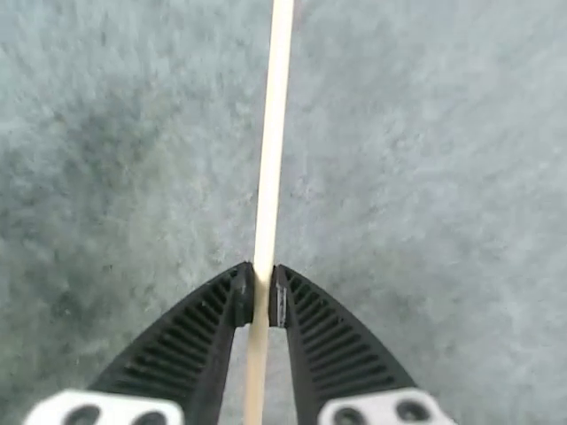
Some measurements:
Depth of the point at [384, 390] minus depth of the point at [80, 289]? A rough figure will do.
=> -14 cm.
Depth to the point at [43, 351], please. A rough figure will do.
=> 22 cm.
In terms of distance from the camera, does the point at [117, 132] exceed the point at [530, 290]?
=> No.
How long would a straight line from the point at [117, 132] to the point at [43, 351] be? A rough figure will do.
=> 13 cm.
